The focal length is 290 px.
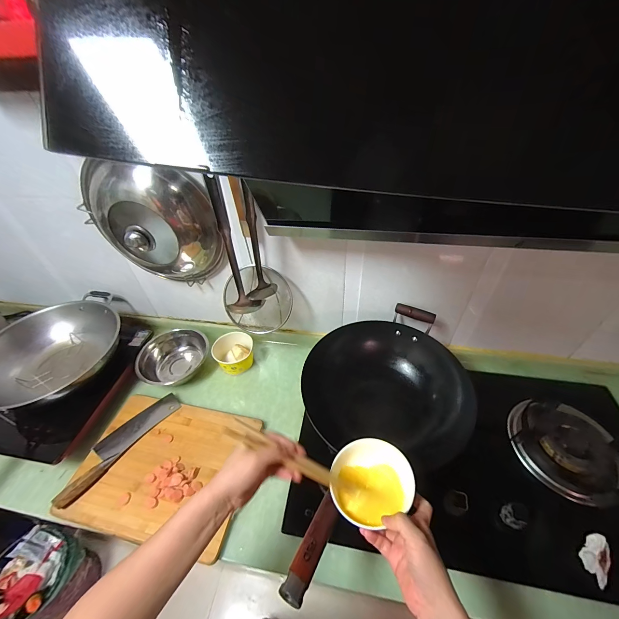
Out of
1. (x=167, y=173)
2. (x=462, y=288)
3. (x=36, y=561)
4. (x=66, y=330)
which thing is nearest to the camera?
(x=167, y=173)

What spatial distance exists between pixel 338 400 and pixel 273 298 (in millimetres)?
323

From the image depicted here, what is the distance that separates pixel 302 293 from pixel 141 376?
0.512 metres

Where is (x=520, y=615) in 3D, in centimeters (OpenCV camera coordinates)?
(35.9, 52.1, 49.2)

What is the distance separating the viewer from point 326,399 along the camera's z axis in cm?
62.8

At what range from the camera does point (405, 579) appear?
0.337 meters

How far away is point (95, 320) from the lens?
89.1 cm

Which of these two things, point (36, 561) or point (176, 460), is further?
point (36, 561)

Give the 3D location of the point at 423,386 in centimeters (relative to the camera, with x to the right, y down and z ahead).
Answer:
(23.6, 16.0, 60.3)

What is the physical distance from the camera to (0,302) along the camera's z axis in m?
1.074

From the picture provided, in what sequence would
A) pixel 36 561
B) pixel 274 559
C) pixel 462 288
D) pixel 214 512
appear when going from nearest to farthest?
1. pixel 214 512
2. pixel 274 559
3. pixel 462 288
4. pixel 36 561

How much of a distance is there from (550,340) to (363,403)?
0.544 m

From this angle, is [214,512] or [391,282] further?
[391,282]

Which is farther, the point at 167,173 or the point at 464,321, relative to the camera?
the point at 464,321

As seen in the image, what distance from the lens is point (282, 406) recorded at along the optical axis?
755 millimetres

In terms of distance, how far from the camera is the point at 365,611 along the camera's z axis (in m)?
1.038

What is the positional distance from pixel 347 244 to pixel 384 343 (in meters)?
0.240

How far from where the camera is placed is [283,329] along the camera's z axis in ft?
2.938

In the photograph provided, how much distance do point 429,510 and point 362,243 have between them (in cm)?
49.1

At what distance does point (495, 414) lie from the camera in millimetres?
790

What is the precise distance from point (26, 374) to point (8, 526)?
0.798 metres

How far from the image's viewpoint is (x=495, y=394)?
0.796 m

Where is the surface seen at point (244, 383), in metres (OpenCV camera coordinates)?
(-0.184, 0.208, 0.814)
